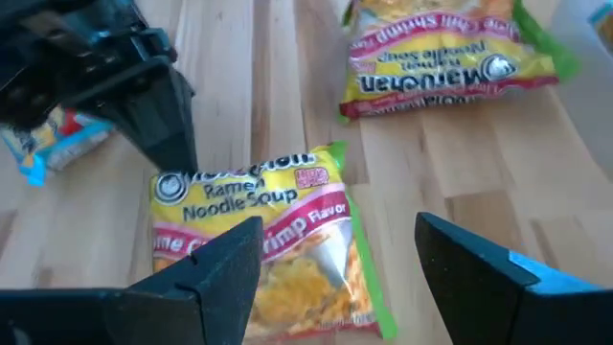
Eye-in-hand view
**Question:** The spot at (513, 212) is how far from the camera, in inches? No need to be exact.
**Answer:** 7

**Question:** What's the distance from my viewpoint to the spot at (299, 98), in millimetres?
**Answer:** 261

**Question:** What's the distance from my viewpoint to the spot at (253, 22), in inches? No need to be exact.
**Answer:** 12

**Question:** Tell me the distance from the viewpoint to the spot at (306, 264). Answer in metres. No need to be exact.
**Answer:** 0.16

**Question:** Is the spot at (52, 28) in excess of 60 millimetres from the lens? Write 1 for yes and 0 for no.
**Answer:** 1

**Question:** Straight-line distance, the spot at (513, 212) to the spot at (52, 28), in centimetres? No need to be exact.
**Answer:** 25

